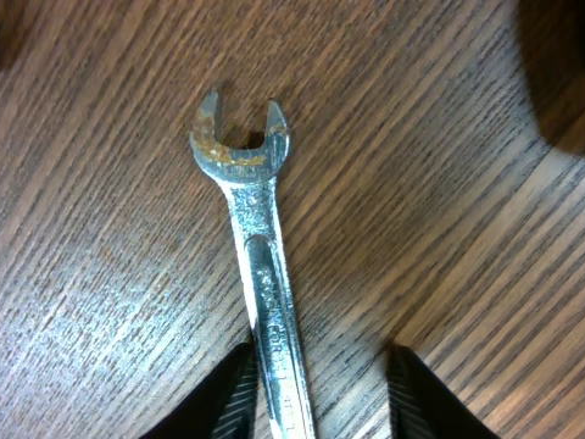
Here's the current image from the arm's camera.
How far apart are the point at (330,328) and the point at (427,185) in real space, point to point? 0.040 meters.
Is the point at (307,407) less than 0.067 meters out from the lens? No.
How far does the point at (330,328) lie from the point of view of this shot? 0.094 meters.
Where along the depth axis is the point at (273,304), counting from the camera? 0.090 meters.
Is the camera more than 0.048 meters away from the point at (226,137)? Yes.
